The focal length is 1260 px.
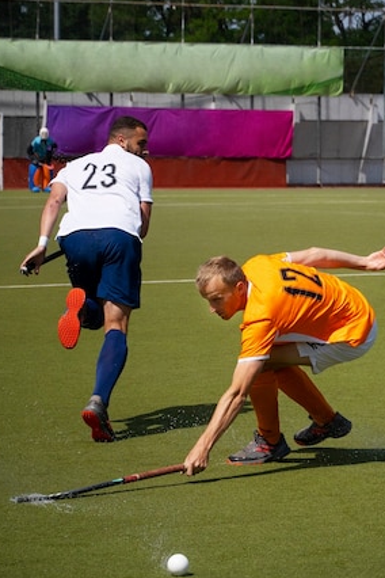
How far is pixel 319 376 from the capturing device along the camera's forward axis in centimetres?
939

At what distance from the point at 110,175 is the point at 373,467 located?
2.51 m

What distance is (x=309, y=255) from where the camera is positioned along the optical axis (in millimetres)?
6642

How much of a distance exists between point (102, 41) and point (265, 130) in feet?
22.0

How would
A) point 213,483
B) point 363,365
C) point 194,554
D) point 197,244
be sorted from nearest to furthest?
point 194,554 → point 213,483 → point 363,365 → point 197,244

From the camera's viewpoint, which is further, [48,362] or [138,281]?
[48,362]

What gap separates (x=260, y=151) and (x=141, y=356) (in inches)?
1405

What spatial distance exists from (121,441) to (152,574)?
2.45 meters

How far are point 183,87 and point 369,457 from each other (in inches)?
1568

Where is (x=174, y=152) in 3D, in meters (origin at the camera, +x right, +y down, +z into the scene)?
(-0.64, -4.77, 44.10)

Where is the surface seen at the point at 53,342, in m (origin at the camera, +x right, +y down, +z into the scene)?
(-1.20, 0.46, 10.87)

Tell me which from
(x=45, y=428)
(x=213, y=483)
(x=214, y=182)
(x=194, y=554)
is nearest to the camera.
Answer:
(x=194, y=554)

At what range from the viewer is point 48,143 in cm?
3608

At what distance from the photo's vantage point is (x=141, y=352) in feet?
34.3

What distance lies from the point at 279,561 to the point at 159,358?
5.11 m

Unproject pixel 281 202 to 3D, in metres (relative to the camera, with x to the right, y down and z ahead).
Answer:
(2.32, -2.25, 32.89)

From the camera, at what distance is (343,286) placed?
6686mm

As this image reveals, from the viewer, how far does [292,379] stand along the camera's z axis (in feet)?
22.5

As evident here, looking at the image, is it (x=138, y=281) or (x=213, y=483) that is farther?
(x=138, y=281)

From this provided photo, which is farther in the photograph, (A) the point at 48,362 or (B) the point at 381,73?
(B) the point at 381,73

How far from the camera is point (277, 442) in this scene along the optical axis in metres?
6.88

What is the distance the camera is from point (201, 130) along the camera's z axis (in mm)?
44519

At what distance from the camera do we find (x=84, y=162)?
8022mm
